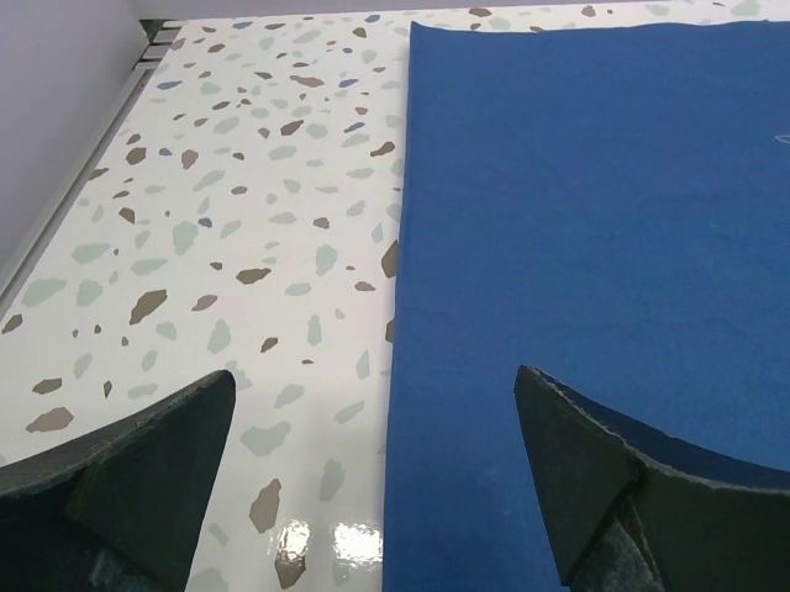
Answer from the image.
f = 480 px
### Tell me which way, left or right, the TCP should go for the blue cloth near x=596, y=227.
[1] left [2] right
2

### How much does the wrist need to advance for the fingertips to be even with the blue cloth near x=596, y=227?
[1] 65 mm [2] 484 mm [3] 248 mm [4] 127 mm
4

